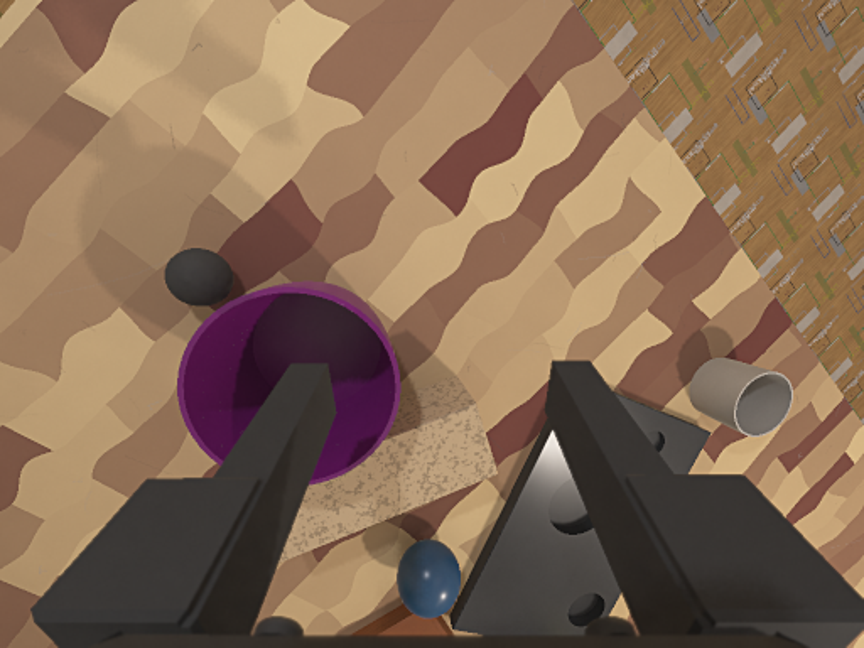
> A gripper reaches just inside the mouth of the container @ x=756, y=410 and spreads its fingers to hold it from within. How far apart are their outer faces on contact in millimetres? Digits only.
44
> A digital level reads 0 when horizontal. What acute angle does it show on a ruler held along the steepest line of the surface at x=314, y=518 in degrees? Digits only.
0
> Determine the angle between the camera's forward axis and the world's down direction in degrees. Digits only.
15
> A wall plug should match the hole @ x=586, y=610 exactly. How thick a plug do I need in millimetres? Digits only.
32
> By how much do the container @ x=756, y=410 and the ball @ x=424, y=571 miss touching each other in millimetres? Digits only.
209
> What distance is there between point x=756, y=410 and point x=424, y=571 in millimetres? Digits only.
263
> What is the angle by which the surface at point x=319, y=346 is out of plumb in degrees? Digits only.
90
